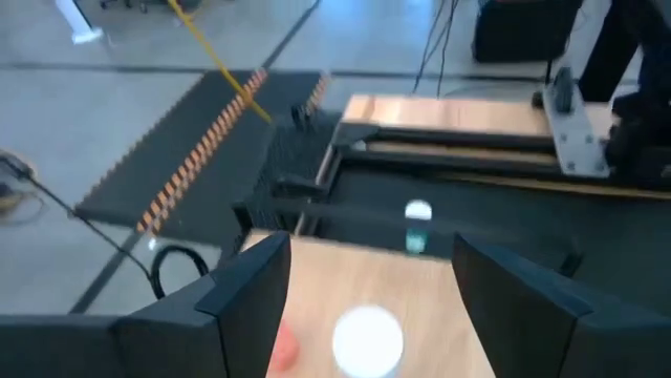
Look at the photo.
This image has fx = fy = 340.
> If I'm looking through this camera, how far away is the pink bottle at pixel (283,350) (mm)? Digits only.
179
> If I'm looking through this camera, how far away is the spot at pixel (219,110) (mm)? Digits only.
2167
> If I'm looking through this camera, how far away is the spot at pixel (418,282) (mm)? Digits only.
204
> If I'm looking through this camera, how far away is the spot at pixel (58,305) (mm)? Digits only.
1373
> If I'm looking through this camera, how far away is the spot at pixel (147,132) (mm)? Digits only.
2110
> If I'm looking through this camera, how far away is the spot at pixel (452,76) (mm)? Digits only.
2157
